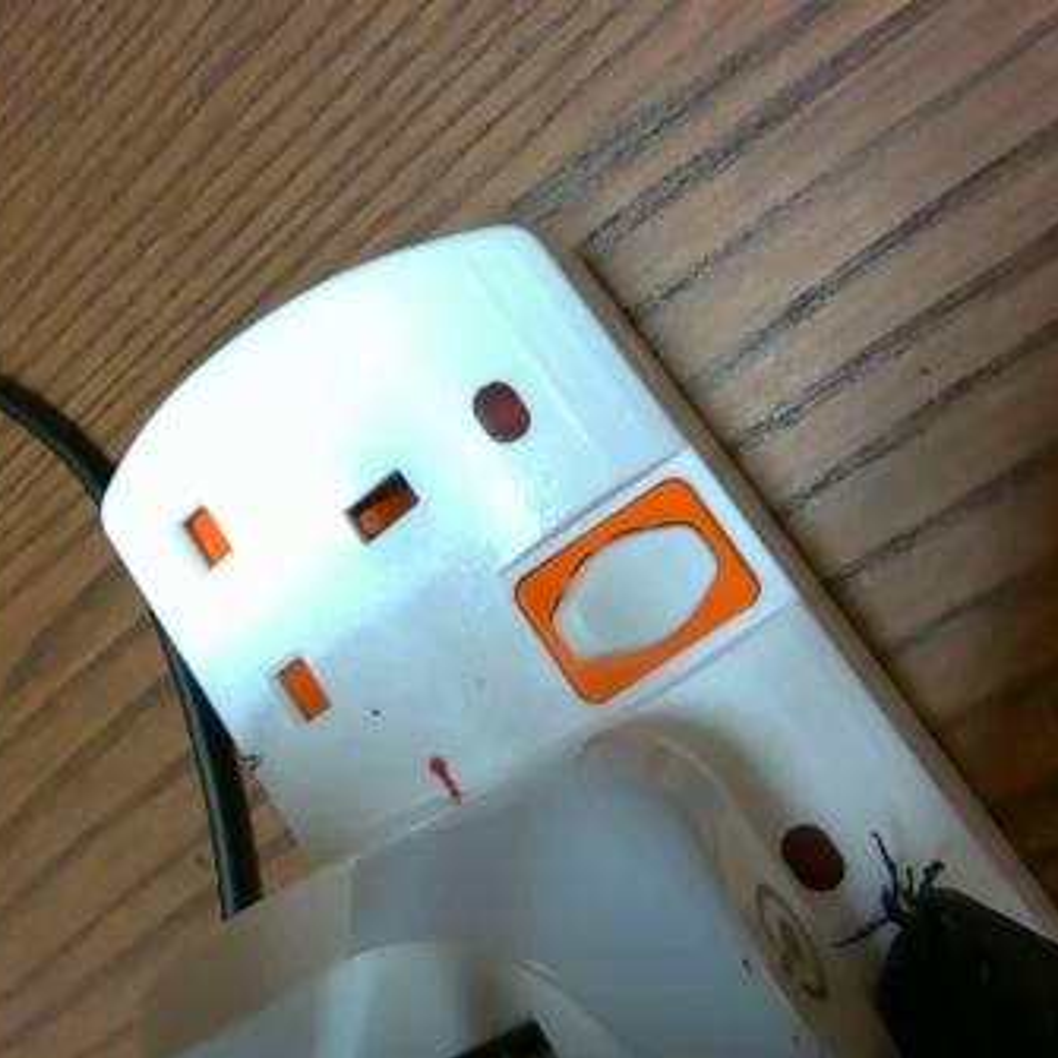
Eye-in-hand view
[request] Compute the real length of the orange switch. Answer in a sentence.
[reply] That's around 0.8 inches.
[request] What's the orange switch's width? Tell me briefly.
[reply] Best guess: 0.6 inches.
[request] Quick check: how far is the orange switch at [633, 592] from the white adapter at [475, 1012]? Tell me briefly.
[reply] Roughly 1.7 inches.
